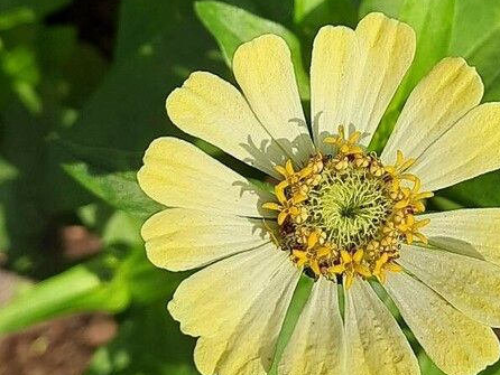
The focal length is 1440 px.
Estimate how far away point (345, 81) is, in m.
0.20
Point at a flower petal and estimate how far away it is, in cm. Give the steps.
Position in the image: (360, 74)
Edges: (320, 140), (390, 18)
Size in the image = √((390 − 320)² + (140 − 18)²) = 141 px
Actual size ≈ 2.0 cm
Distance from the camera = focal length × actual size / size in the image = 1440 × 2.0 / 141 = 20.4 cm
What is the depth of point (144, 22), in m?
0.29
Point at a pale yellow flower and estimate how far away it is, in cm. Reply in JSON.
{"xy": [340, 218], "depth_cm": 21.1}
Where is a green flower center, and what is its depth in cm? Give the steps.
Position in the image: (349, 206)
Edges: (308, 209), (392, 203)
Size in the image = √((392 − 308)² + (209 − 203)²) = 84 px
Actual size ≈ 1.2 cm
Distance from the camera = focal length × actual size / size in the image = 1440 × 1.2 / 84 = 20.6 cm
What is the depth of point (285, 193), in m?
0.21
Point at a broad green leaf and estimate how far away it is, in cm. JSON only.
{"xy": [150, 57], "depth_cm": 27.7}
